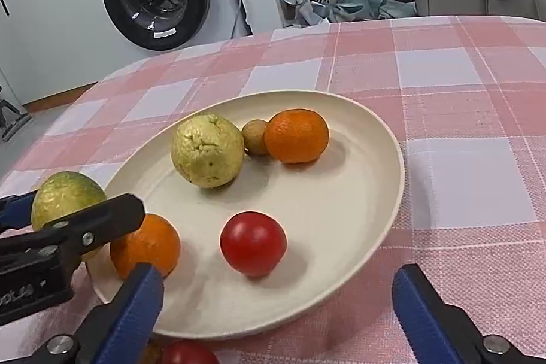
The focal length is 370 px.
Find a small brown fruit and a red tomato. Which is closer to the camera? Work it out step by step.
Small brown fruit: at (255, 129), depth: about 24.6 cm
Red tomato: at (252, 237), depth: about 16.9 cm
Compare the depths: 16.9 < 24.6
Closer: red tomato
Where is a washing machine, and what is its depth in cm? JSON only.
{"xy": [178, 11], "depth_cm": 134.1}
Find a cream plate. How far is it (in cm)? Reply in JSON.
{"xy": [335, 205], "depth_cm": 20.6}
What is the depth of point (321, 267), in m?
0.18
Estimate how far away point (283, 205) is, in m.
0.22
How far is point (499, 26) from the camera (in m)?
0.34
